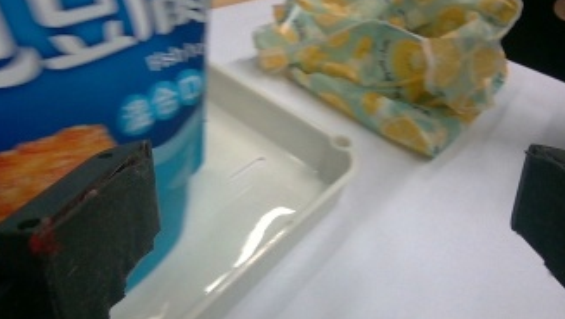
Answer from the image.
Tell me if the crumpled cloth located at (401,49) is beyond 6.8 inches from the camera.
yes
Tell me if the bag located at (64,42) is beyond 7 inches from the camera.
no
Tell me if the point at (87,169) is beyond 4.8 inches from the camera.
no
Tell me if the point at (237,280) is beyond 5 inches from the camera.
yes
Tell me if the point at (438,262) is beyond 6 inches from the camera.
yes
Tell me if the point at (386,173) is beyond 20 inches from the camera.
no
